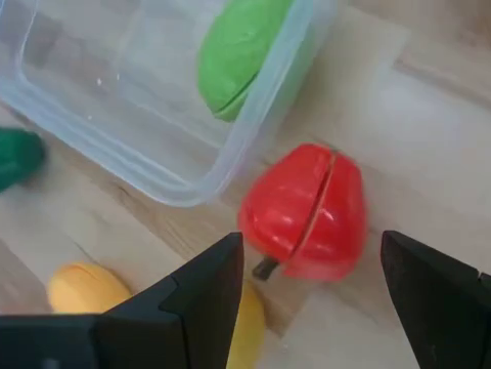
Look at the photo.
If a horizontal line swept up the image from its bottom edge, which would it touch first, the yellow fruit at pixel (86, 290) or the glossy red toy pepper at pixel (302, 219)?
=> the yellow fruit
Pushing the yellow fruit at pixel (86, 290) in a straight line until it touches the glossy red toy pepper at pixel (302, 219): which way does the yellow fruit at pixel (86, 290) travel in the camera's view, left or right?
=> right
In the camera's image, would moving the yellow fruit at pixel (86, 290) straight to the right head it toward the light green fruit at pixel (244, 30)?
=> yes
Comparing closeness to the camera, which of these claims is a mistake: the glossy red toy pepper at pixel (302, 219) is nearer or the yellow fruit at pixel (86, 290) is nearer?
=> the yellow fruit is nearer
